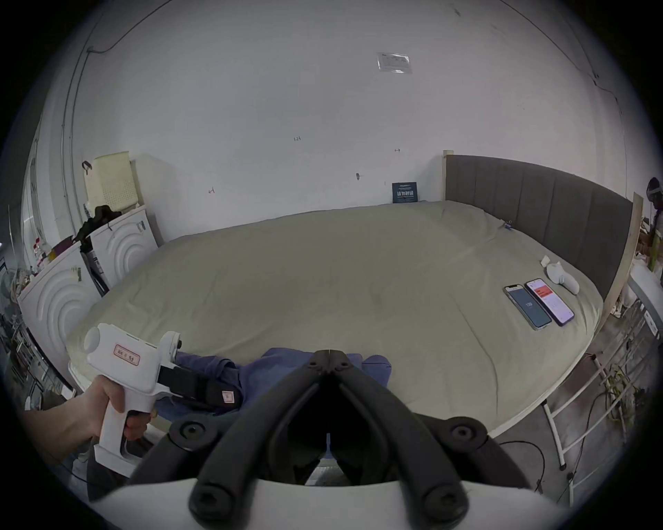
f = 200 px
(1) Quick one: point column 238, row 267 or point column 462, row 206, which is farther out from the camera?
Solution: Point column 462, row 206.
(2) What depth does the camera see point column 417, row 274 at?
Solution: 461mm.
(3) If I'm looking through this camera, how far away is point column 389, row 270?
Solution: 496mm.
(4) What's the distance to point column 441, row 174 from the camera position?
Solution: 1151mm.
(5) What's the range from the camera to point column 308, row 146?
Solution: 1053mm.
